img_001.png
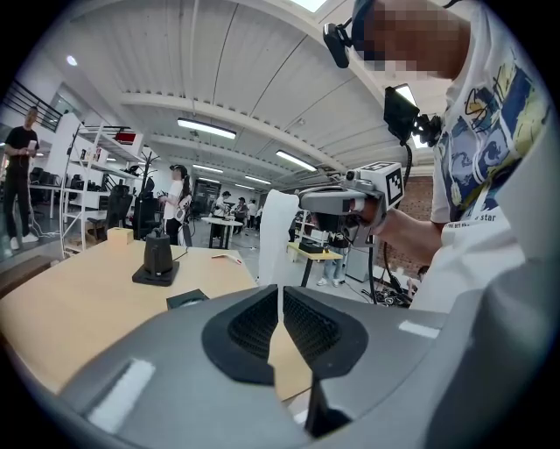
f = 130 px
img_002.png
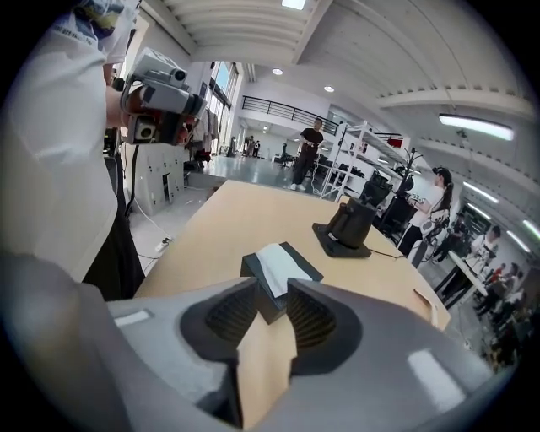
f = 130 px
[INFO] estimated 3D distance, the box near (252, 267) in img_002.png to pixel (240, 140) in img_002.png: 600.9 centimetres.
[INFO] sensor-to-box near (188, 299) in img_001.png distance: 30.1 centimetres.
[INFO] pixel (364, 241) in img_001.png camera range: 22.9 centimetres.
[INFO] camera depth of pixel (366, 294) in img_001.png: 195.1 centimetres.
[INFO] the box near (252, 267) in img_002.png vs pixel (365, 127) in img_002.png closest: The box near (252, 267) in img_002.png.
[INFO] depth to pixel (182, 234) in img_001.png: 164.5 centimetres.
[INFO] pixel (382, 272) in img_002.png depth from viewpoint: 34.8 centimetres.
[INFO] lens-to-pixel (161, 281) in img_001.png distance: 38.4 centimetres.
